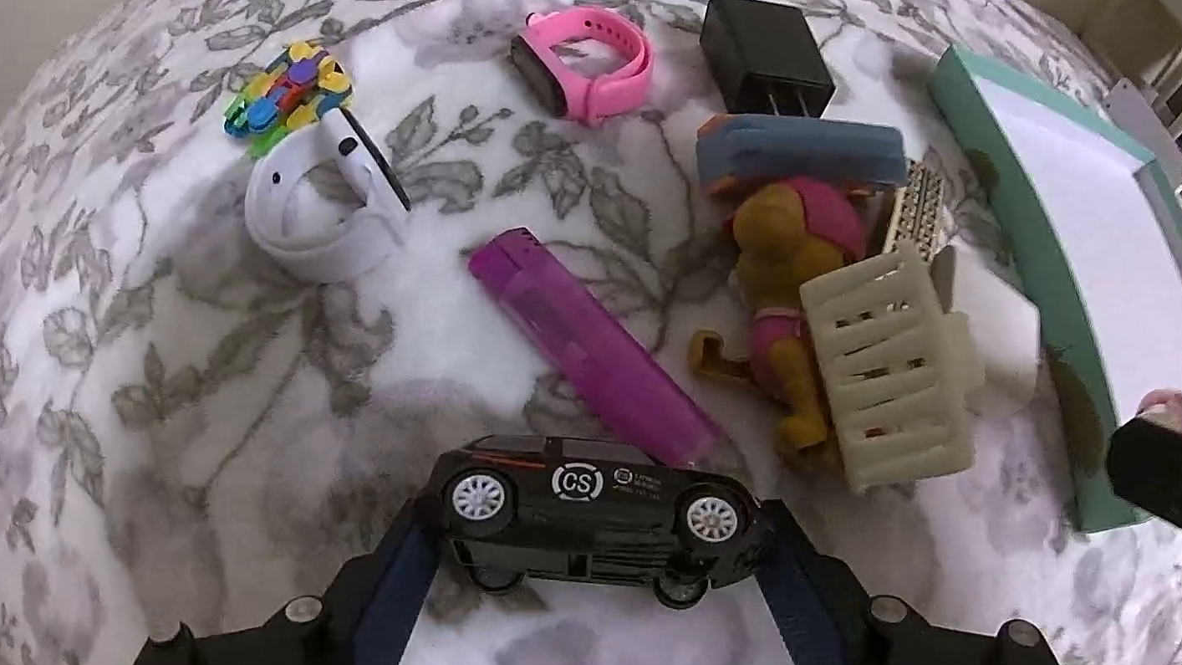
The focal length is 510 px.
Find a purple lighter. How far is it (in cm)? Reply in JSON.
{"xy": [618, 377], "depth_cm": 12.8}
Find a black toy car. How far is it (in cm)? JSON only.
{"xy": [525, 506], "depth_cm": 9.3}
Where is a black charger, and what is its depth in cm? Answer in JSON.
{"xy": [761, 53], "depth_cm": 15.4}
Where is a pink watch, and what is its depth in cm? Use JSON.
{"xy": [581, 98], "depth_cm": 15.7}
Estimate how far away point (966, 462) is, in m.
0.084
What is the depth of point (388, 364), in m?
0.135
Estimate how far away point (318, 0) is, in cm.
20.3
